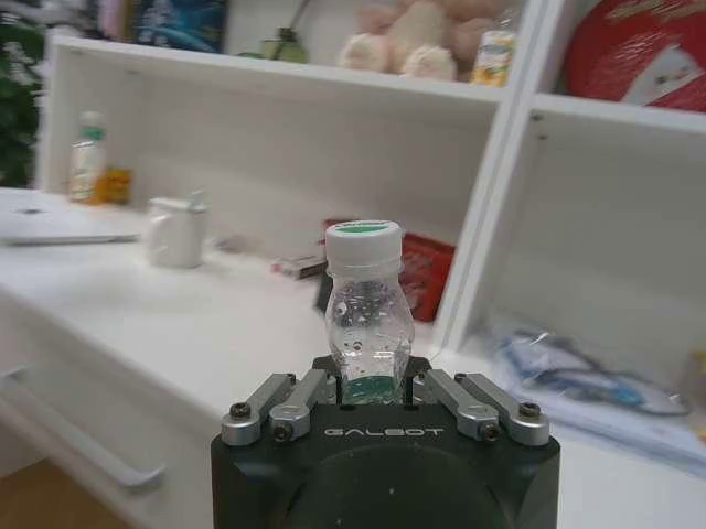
the spot at [312, 335] range from camera: 544 mm.
the spot at [423, 173] distance from lens: 812 mm.
distance from the spot at [116, 278] to the spot at [516, 294]: 639 mm.
the spot at [516, 294] depth from viewpoint: 760 mm.
camera-to-spot at [160, 24] distance: 902 mm.
viewer distance to the spot at [574, 324]: 721 mm.
